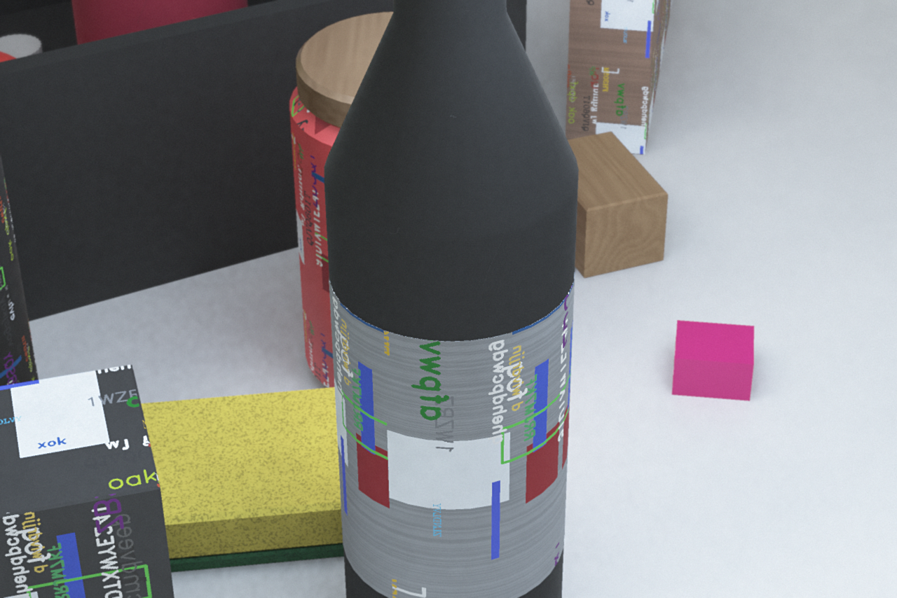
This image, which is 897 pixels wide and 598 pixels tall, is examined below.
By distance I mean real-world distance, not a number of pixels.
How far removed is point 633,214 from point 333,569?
23.2cm

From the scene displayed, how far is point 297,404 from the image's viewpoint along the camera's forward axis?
2.364ft

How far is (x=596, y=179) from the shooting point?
2.735 feet

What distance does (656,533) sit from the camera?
69.8cm

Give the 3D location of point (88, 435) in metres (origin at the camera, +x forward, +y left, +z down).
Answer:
(0.592, 0.114, 0.044)

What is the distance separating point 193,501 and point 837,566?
23.7 cm

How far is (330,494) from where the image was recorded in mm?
677

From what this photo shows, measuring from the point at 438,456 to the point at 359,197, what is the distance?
0.089 meters

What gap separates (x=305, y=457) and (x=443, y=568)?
0.113m

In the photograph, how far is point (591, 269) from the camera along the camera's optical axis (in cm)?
83.3

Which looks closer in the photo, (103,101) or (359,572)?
(359,572)

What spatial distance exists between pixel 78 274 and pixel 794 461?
31.6cm

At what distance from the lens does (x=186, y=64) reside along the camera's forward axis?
2.560 feet

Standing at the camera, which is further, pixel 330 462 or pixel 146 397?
pixel 146 397

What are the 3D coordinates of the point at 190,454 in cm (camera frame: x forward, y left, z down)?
(69.6, 9.6, 5.8)

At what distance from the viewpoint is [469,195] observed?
52.2 cm

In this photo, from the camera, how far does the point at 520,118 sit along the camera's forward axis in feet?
1.724

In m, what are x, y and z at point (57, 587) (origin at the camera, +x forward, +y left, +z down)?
(0.583, 0.122, 0.090)

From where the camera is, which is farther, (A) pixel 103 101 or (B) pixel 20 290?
(A) pixel 103 101

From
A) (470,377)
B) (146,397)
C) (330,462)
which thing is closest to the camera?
(470,377)

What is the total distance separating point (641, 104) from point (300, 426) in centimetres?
28.6

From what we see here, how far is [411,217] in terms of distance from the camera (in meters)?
0.525

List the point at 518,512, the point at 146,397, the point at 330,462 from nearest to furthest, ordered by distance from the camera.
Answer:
the point at 518,512
the point at 330,462
the point at 146,397
